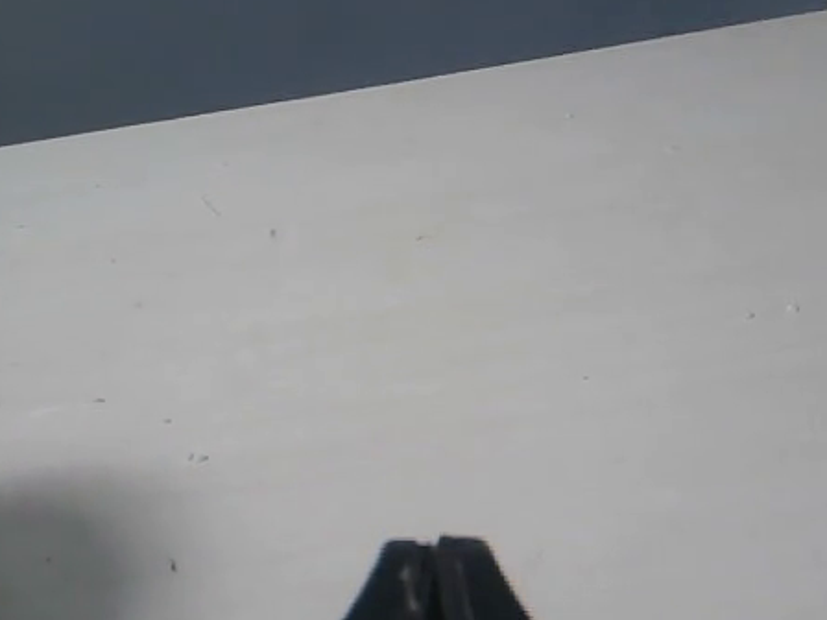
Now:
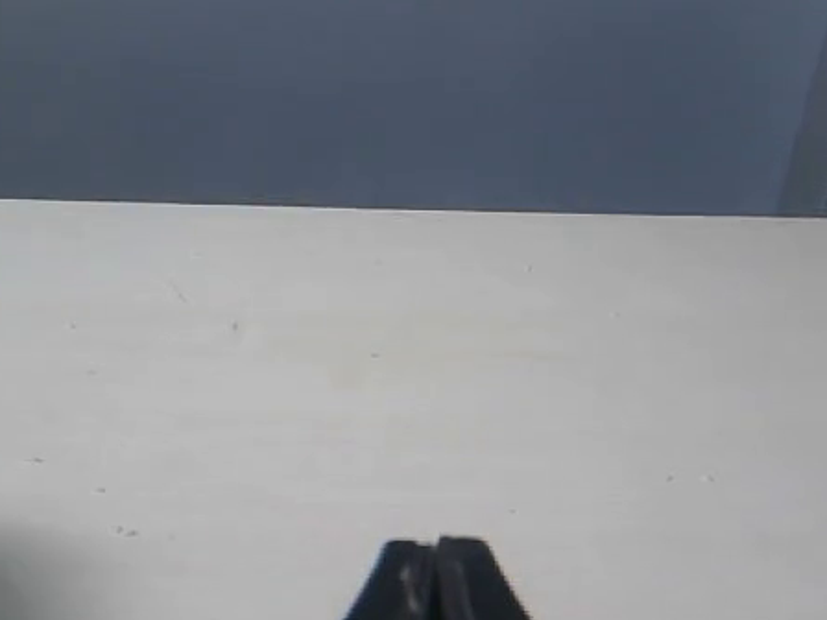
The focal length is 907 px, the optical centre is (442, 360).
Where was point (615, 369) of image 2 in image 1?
[678, 209]
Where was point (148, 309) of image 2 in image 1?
[183, 230]
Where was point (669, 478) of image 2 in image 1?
[750, 316]
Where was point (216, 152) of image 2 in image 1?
[229, 54]
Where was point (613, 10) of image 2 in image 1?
out of view
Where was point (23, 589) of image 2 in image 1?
[106, 530]
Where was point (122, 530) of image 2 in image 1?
[193, 458]
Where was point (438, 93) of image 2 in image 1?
out of view
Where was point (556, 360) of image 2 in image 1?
[612, 210]
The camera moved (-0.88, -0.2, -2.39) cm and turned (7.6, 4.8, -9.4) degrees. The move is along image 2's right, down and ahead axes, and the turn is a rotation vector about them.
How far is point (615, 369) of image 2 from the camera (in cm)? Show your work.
Match in image 1: (678, 209)
Lens distortion: small
Without the rotation = (678, 209) rotated by (-7.6, -4.8, 9.4) degrees = (608, 365)
Parallax in x = 608 - 615 = -7 px, too small to triangulate
Estimated depth ≈ 50.3 cm
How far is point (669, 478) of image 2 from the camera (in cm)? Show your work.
Match in image 1: (750, 316)
Lens distortion: small
Without the rotation = (750, 316) rotated by (-7.6, -4.8, 9.4) degrees = (662, 480)
Parallax in x = 662 - 669 = -7 px, too small to triangulate
Estimated depth ≈ 42.5 cm
